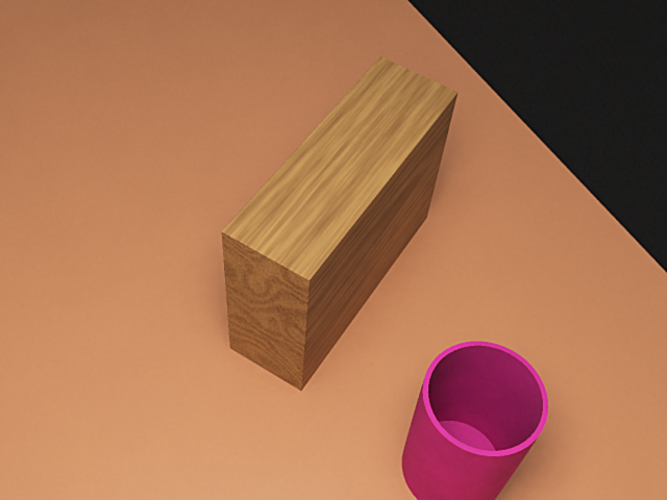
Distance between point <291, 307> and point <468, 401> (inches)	6.2
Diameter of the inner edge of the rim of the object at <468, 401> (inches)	2.9
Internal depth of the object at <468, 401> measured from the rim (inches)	4.5
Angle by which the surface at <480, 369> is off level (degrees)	89
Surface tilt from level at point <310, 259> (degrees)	0
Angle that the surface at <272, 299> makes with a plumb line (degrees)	0
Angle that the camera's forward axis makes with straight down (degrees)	36
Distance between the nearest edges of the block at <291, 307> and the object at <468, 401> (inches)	3.5
